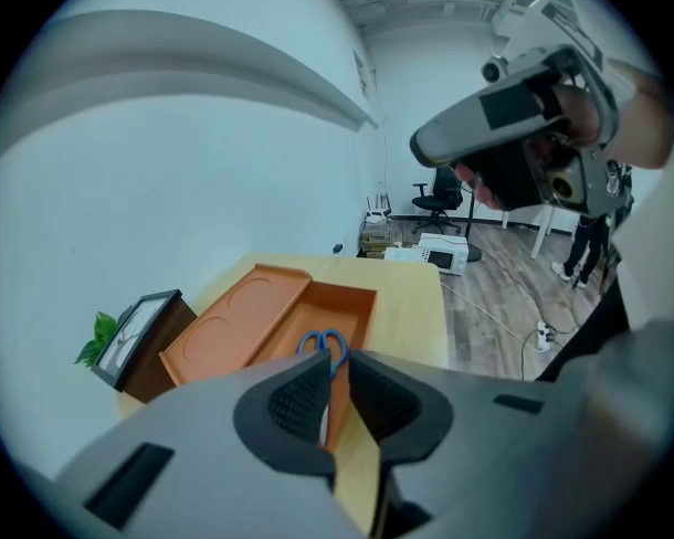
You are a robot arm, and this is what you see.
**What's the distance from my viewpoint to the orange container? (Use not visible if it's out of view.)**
276 mm

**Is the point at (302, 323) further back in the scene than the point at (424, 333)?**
yes

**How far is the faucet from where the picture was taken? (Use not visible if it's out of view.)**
not visible

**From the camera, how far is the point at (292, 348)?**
255 mm

